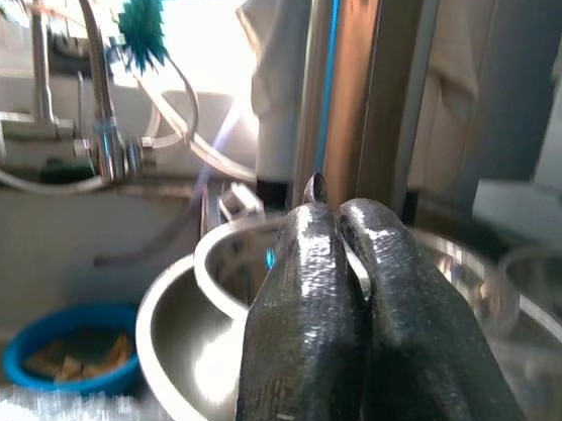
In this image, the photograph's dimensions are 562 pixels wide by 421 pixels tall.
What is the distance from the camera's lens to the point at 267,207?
41.4 centimetres

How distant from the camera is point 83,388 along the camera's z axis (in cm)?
38.6

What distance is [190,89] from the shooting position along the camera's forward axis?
399mm

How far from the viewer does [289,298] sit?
0.06 metres

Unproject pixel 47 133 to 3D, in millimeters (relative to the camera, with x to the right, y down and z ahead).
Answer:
(-282, -93, 476)

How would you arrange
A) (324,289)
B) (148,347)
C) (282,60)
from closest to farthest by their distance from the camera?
(324,289) → (148,347) → (282,60)

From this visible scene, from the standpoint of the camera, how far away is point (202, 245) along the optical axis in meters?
0.20

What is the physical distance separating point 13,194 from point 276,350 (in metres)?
0.52

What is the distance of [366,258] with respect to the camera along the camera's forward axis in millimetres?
71

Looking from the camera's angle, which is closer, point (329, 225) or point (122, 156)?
point (329, 225)

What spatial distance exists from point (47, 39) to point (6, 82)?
0.08 metres

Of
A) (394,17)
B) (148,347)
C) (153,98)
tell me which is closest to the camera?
(148,347)

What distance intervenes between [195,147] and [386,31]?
0.846 feet

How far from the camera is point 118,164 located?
0.35 m

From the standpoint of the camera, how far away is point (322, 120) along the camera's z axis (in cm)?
33.6

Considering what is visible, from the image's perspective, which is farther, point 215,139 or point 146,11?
point 215,139

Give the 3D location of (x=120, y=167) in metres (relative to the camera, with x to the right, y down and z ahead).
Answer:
(-0.143, -0.039, 0.356)

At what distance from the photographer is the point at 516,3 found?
1.596 feet

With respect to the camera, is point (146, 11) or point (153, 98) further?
point (153, 98)

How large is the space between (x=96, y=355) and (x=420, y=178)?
43.1 cm

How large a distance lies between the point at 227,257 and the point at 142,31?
0.866 feet

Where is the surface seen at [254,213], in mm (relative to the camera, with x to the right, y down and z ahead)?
(-24, 2, 360)

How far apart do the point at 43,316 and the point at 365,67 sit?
1.499 ft
